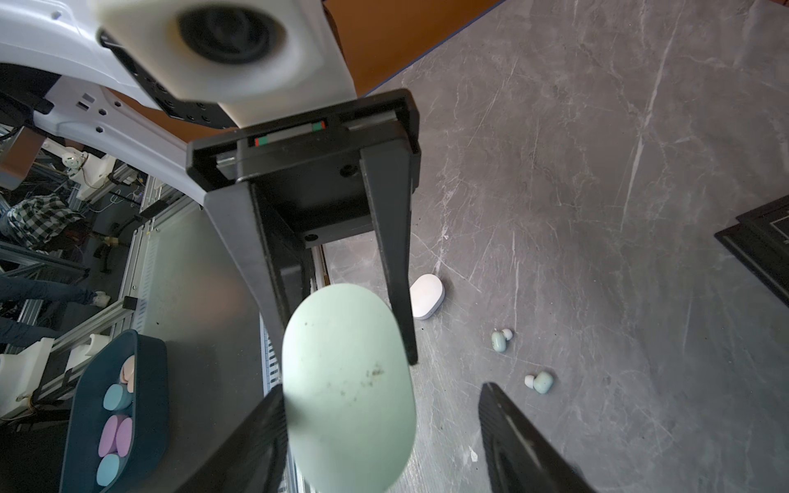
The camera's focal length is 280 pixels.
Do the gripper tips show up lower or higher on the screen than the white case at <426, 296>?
The gripper tips are lower in the 2D image.
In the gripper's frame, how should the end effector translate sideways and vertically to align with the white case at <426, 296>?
It's 0.057 m right and 0.139 m down in the gripper's frame.
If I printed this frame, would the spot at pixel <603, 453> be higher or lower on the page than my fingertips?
In the frame, the spot at pixel <603, 453> appears lower than the fingertips.
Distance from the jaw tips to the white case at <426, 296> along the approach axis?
Something like 0.230 m.
